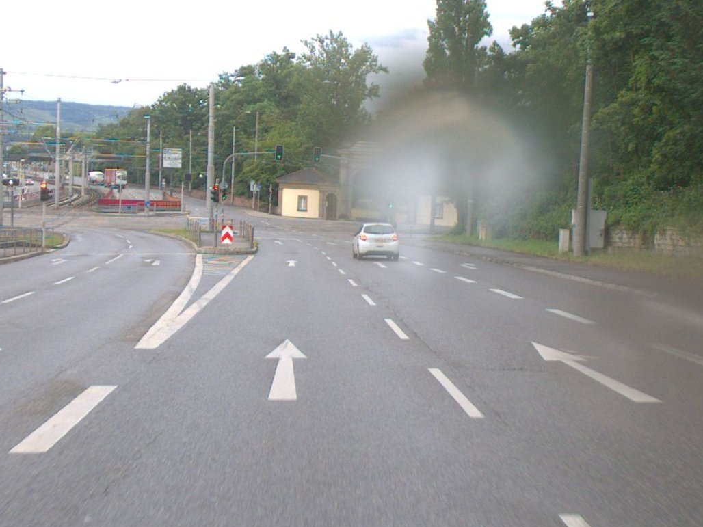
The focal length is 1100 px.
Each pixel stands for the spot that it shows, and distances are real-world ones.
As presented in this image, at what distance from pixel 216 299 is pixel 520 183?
55.3 meters

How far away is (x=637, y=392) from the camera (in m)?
9.85

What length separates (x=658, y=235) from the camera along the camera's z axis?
38.3 m

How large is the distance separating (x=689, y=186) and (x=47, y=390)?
33.5 metres

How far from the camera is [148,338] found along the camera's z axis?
13853 millimetres

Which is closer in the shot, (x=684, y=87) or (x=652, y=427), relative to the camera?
(x=652, y=427)

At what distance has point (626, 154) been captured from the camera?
1999 inches

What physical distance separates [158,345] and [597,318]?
289 inches

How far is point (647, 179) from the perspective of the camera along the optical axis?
44519mm

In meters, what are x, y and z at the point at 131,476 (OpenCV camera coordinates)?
(-1.29, 1.18, 6.49)

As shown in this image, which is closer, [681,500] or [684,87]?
[681,500]

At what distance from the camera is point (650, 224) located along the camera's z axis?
127ft

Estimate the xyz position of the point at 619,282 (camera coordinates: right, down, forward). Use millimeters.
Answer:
(6479, 437, 26800)

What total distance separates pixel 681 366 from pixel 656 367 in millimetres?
457

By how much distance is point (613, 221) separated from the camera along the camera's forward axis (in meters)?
43.4

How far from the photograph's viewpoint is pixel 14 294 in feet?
69.2

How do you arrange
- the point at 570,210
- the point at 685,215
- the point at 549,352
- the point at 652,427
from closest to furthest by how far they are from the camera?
the point at 652,427 → the point at 549,352 → the point at 685,215 → the point at 570,210

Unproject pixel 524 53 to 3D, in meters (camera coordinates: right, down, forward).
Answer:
(9.03, -10.46, 57.44)

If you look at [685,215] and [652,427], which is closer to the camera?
[652,427]

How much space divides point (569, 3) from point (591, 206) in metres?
12.5

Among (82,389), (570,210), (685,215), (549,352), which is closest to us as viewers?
(82,389)

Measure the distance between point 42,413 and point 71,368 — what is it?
250 cm

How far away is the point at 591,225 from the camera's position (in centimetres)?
4348
